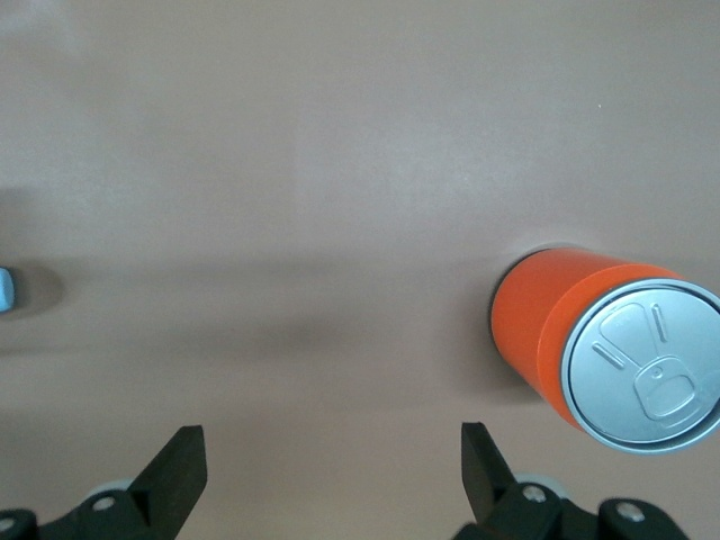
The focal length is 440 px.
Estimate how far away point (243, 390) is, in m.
0.605
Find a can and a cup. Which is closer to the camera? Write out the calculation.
Can: pixel (608, 353), depth ≈ 38.3 cm
Cup: pixel (5, 288), depth ≈ 55.8 cm
Comparison: 38.3 < 55.8
Closer: can
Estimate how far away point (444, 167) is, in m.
0.557
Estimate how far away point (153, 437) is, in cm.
61.7
